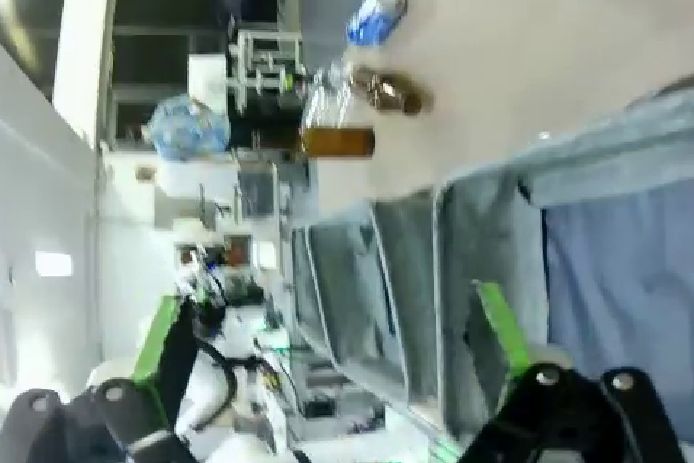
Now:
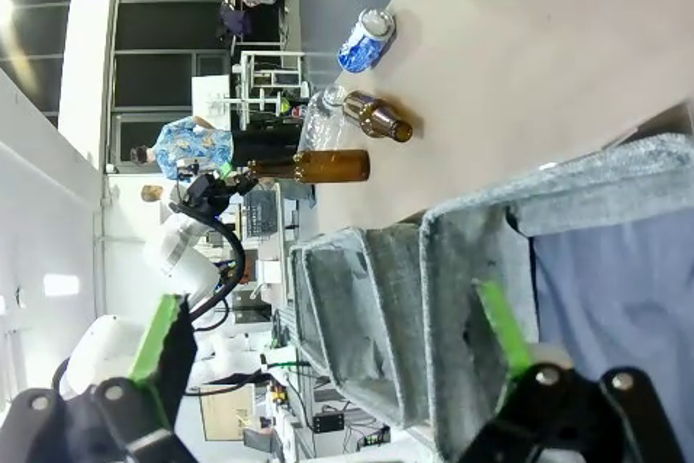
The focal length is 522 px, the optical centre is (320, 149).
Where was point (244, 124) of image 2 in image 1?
[241, 106]
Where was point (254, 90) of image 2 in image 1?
[251, 73]
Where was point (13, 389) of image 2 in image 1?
[4, 369]
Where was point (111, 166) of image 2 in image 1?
[106, 145]
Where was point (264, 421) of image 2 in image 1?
[255, 407]
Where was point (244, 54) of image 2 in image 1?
[242, 36]
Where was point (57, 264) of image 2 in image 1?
[50, 244]
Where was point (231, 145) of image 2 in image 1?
[228, 128]
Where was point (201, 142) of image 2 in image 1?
[197, 124]
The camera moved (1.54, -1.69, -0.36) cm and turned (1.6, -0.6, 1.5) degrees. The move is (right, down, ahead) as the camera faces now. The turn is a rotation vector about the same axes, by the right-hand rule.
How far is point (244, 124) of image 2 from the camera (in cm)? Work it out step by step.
In image 1: (241, 106)
Lens distortion: small
With the camera's turn undone = (241, 106) rotated by (-1.6, 0.6, -1.5) degrees = (246, 123)
Parallax in x = 246 - 244 = 2 px, too small to triangulate
Depth by eye ≈ 521.1 cm
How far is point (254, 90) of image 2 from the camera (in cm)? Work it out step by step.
In image 1: (251, 73)
Lens distortion: small
With the camera's turn undone = (251, 73) rotated by (-1.6, 0.6, -1.5) degrees = (255, 90)
Parallax in x = 255 - 254 = 1 px, too small to triangulate
Depth by eye ≈ 535.0 cm
